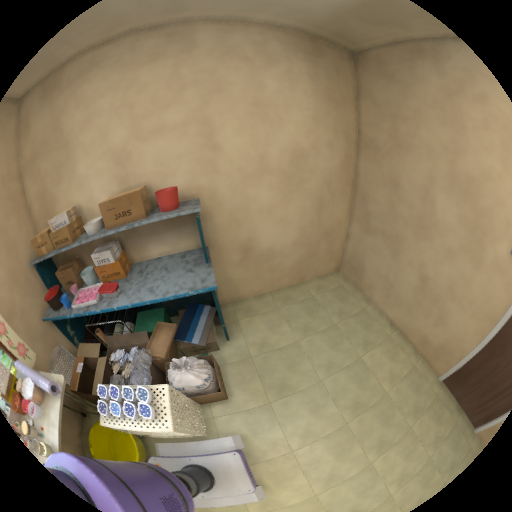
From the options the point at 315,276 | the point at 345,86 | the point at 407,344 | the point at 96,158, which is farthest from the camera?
the point at 315,276

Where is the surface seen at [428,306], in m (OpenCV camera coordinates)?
(1.431, 0.419, 0.961)

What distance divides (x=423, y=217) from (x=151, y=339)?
224.7cm

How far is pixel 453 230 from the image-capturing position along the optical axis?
0.69 metres

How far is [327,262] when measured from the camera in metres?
2.01

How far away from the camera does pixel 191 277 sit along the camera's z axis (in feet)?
3.56

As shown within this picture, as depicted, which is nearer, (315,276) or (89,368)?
(89,368)

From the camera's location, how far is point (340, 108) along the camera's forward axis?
3.583 feet

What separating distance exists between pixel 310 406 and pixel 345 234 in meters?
1.74

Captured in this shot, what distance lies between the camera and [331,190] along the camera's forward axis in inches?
59.71

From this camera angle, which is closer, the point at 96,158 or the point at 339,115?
the point at 96,158

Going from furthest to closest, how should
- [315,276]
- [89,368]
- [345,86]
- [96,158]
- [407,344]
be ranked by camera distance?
[315,276]
[407,344]
[345,86]
[89,368]
[96,158]

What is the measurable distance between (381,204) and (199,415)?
7.214 feet

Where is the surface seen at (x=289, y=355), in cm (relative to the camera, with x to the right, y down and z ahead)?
(27.1, 80.5, 128.7)

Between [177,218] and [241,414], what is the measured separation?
58.13 inches

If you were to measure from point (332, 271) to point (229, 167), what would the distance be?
5.660ft

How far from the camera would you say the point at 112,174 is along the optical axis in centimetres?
87.0

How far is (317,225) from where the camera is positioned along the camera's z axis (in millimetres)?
1675

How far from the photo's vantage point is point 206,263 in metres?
1.21

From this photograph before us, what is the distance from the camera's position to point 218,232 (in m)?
1.39

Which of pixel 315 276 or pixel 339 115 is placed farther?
pixel 315 276

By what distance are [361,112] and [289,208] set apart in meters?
1.24

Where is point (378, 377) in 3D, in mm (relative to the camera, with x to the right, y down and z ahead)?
(981, 973, 971)
